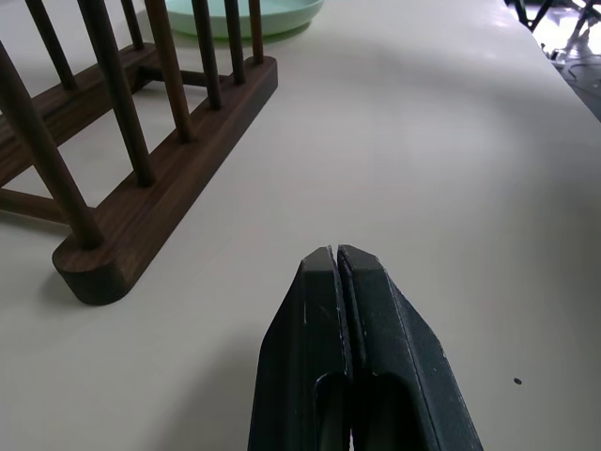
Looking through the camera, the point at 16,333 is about 0.130 m away.
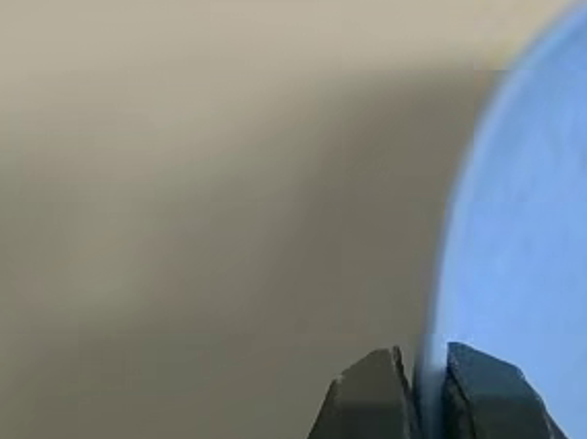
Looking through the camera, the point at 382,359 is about 0.085 m away.
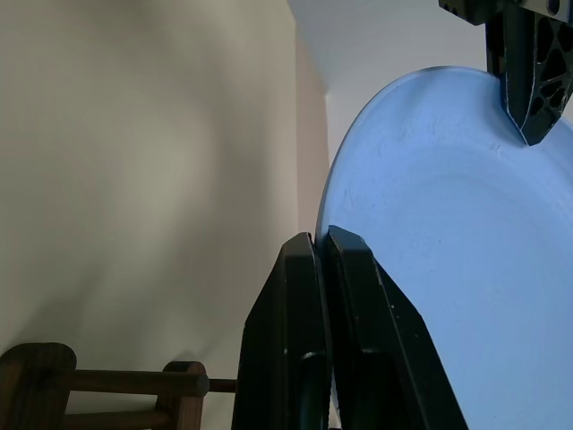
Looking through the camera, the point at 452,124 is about 0.150 m away.
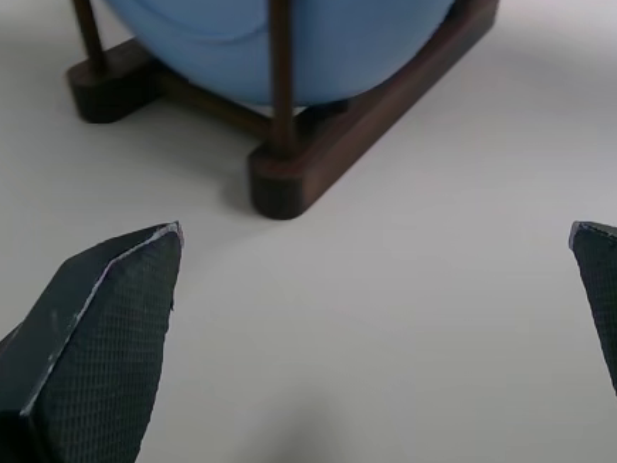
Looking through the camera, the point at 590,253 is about 0.095 m away.
